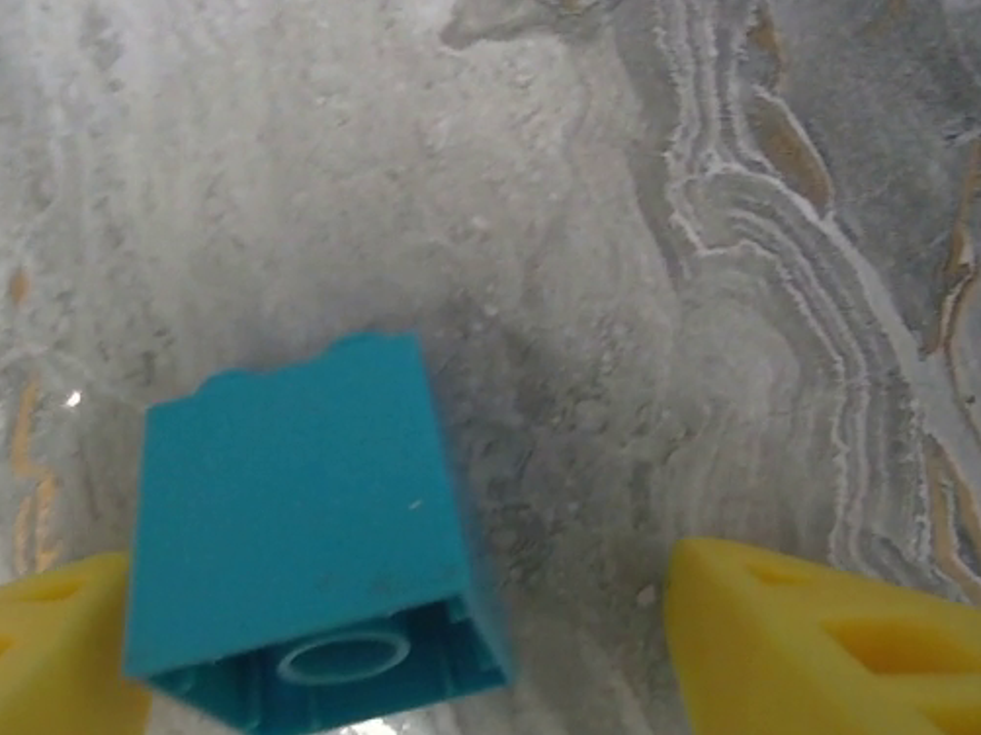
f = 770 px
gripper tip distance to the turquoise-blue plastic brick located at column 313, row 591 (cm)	3.0
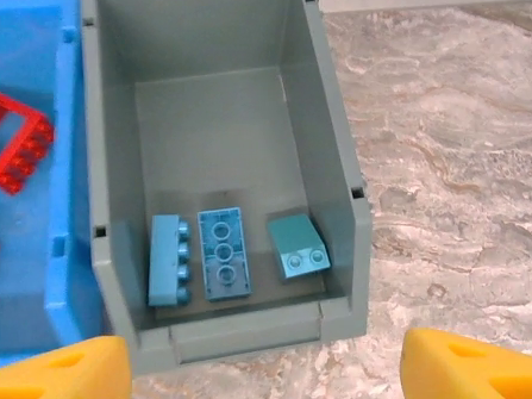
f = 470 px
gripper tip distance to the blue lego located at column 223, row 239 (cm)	25.0
